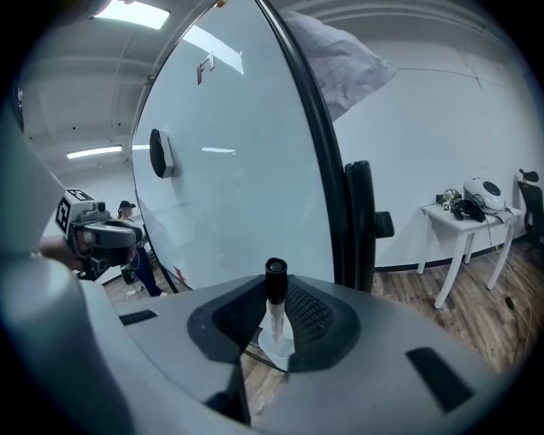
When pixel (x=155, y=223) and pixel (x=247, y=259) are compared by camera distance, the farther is pixel (x=155, y=223).
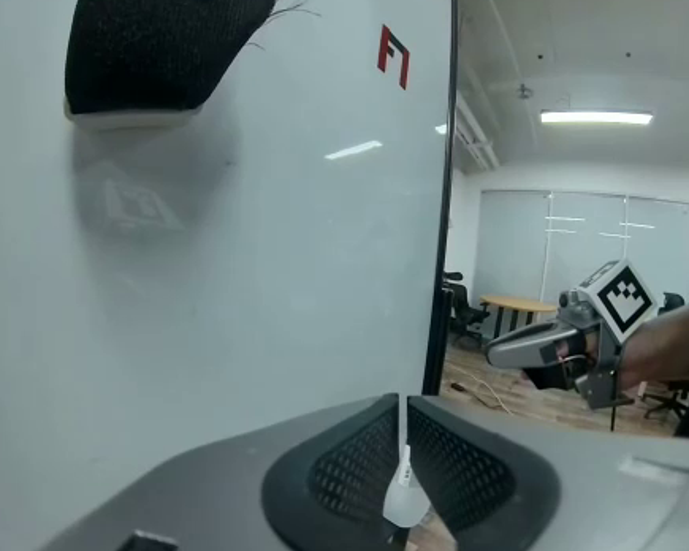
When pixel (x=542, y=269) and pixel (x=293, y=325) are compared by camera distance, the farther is pixel (x=542, y=269).
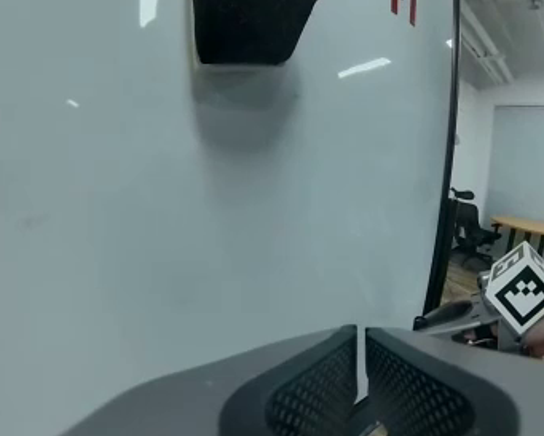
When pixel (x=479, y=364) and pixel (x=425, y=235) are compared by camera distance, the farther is pixel (x=425, y=235).
